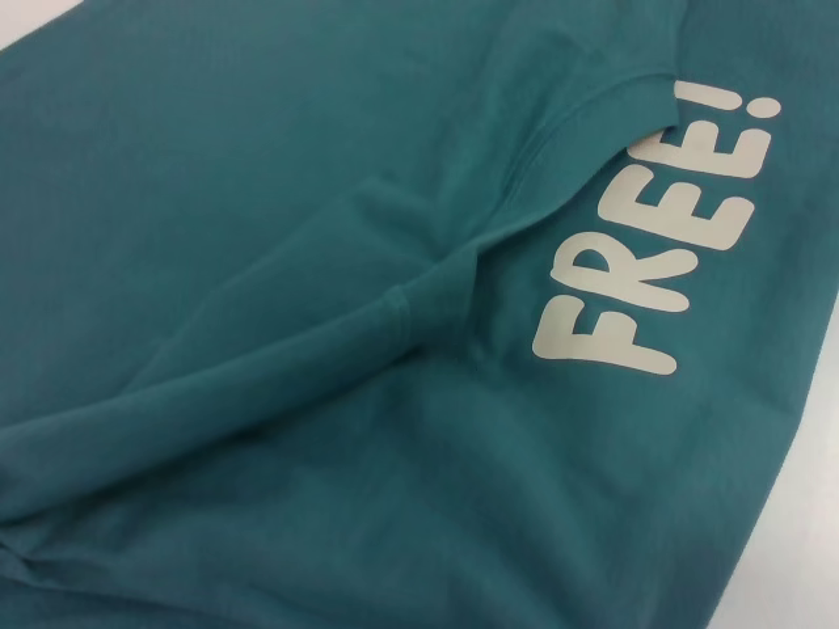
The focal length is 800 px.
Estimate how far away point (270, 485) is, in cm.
24.0
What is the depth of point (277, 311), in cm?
27.6
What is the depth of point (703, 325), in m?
0.27
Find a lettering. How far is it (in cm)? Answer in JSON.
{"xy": [656, 222], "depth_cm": 29.7}
